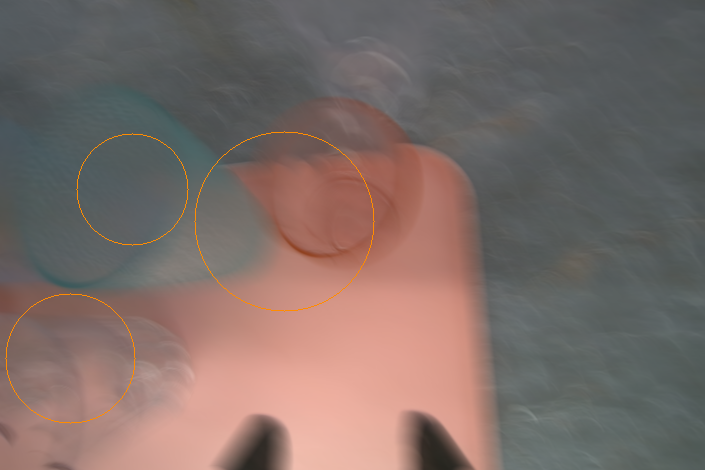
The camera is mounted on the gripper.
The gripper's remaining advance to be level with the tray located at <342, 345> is 103 millimeters.
